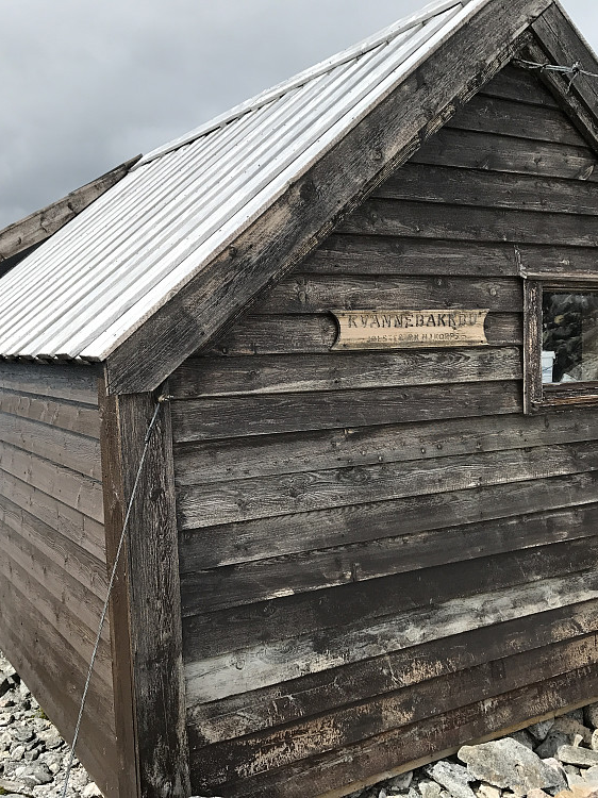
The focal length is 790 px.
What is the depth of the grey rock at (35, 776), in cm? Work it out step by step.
Edges: (16, 779), (49, 770)
Real size: about 24.1 cm
Size in pixels = sqrt((49 - 16)^2 + (779 - 770)^2) = 34 px
Depth = focal length * real size / size in pixels = 790 * 24.1 / 34 = 560.0 cm
